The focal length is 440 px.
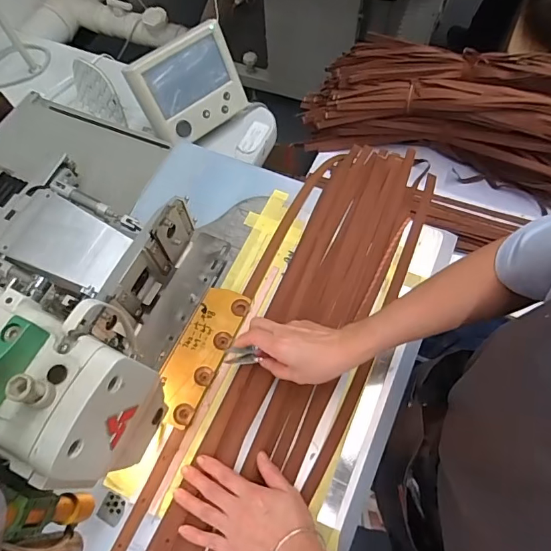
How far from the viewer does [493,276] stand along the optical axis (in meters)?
0.42

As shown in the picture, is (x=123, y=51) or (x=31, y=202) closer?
(x=31, y=202)

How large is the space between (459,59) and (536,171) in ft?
1.09

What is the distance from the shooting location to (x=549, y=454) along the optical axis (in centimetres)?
24.9

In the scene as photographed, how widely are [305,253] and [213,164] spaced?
216mm

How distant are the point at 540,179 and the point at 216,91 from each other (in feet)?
2.51

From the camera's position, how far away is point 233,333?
1.863ft

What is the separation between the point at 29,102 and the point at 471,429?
2.874ft

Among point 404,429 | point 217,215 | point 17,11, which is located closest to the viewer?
point 404,429

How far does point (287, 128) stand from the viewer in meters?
1.97

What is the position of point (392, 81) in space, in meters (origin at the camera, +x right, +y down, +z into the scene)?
(0.285, -0.475, 1.067)

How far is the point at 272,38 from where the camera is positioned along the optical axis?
5.275 feet

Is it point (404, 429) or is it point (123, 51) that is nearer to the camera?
point (404, 429)

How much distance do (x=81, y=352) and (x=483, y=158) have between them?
1.03 metres

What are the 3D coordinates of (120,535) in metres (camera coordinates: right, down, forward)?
(-0.175, 0.292, 0.490)

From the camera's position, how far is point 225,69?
2.749 feet

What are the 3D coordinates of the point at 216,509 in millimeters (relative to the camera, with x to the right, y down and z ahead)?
(-64, 257, 478)

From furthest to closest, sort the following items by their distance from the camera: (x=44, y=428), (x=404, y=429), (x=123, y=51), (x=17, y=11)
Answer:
(x=123, y=51), (x=17, y=11), (x=404, y=429), (x=44, y=428)

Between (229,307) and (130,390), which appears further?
(229,307)

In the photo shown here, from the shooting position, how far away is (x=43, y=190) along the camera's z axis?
1.903 ft

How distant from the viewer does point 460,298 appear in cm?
43.7

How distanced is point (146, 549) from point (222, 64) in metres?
0.79

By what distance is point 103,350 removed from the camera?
325mm
